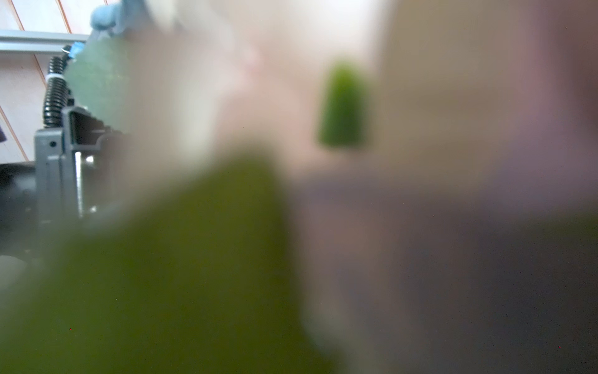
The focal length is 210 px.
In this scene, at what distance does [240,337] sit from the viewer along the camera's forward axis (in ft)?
0.12

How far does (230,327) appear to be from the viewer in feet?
0.12

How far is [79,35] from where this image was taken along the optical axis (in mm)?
414

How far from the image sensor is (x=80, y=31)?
0.42 m

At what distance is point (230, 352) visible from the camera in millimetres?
35

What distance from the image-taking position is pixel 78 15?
0.42m

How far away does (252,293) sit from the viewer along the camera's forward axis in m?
0.04

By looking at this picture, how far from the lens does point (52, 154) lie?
96 mm
